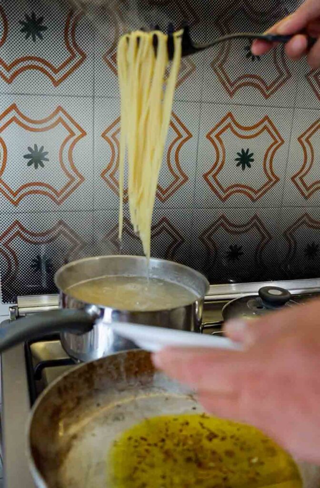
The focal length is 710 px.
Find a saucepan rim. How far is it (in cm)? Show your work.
Pixel: (134, 259)
Endpoints: (55, 276), (208, 283)
Apparent size = sqrt((208 - 55)**2 + (283 - 276)**2) = 153 px
True size ~ 17.6 cm
Distance from the camera = focal length * true size / apparent size = 710 * 17.6 / 153 = 81.7 cm
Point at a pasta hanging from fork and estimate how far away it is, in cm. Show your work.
Pixel: (145, 120)
Endpoints: (145, 253), (148, 33)
Apparent size = sqrt((148 - 145)**2 + (253 - 33)**2) = 220 px
True size ~ 23.6 cm
Distance from the camera = focal length * true size / apparent size = 710 * 23.6 / 220 = 76.2 cm
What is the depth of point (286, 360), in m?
0.532
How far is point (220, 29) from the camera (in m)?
0.904
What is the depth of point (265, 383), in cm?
52.6
